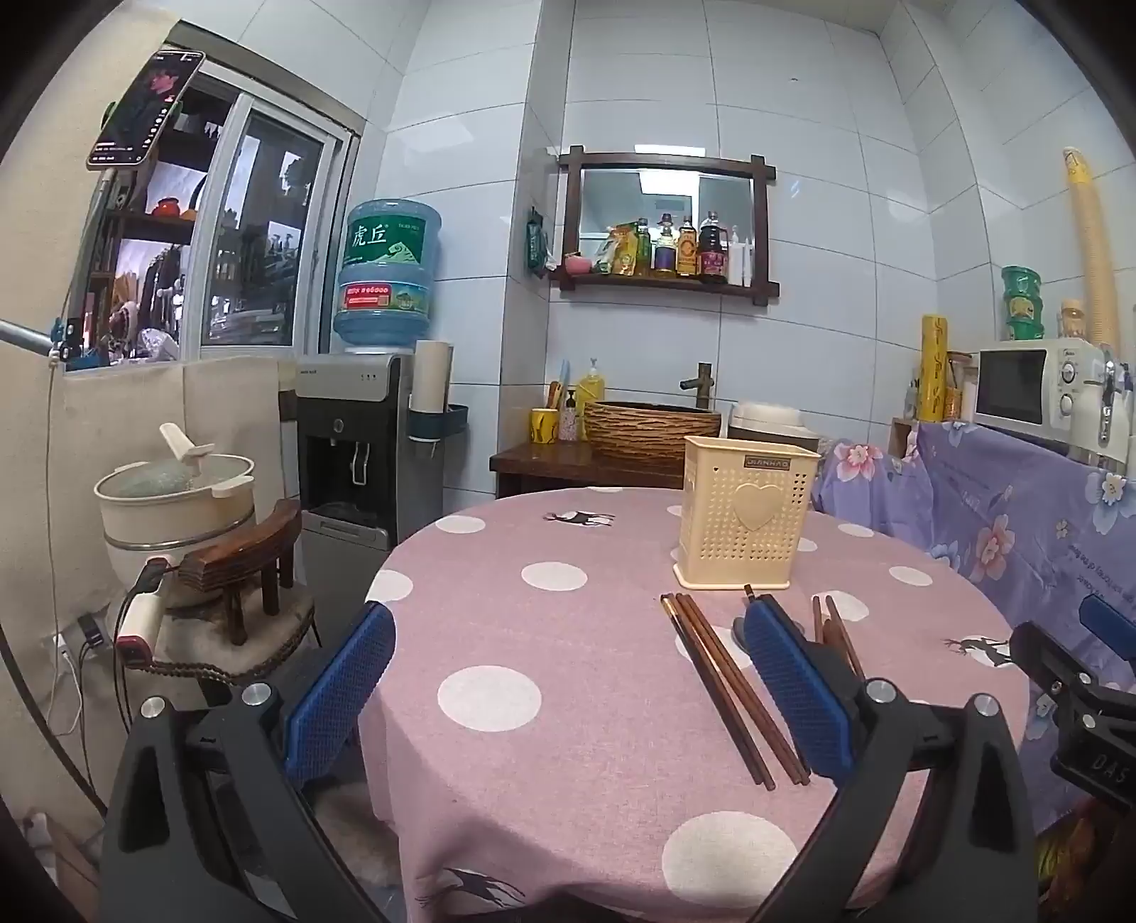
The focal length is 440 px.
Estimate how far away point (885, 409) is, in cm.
127.0
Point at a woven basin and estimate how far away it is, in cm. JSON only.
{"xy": [621, 427], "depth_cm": 108.0}
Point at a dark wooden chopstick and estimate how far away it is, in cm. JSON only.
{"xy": [830, 601], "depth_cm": 40.2}
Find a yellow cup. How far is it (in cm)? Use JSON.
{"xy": [542, 421], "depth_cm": 136.1}
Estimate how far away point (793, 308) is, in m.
1.285
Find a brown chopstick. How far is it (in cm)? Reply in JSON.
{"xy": [708, 674], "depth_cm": 29.8}
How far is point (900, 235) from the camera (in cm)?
109.9
